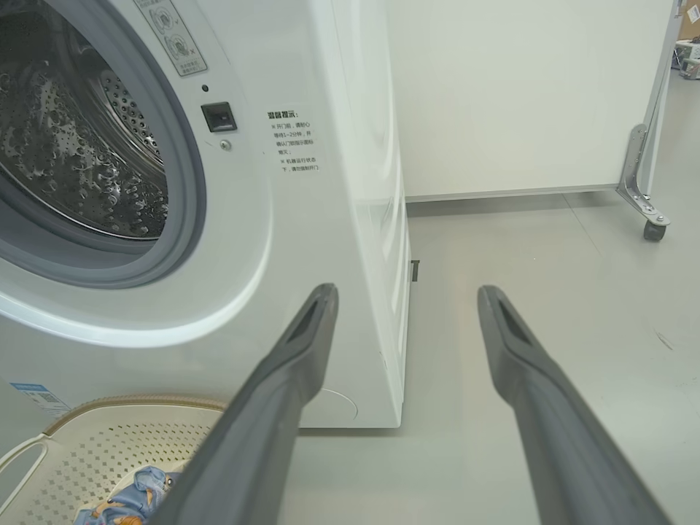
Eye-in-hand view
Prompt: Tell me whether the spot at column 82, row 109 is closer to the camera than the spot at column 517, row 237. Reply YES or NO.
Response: YES.

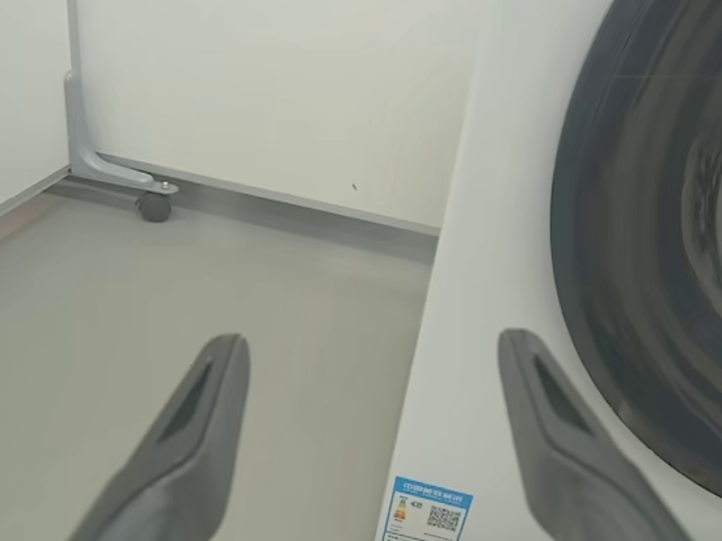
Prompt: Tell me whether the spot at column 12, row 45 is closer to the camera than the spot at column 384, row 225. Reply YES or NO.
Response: YES.

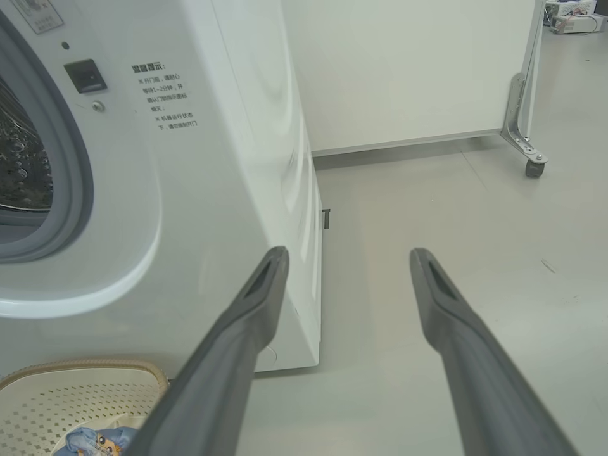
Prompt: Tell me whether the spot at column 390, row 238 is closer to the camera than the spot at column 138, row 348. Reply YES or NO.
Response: NO.

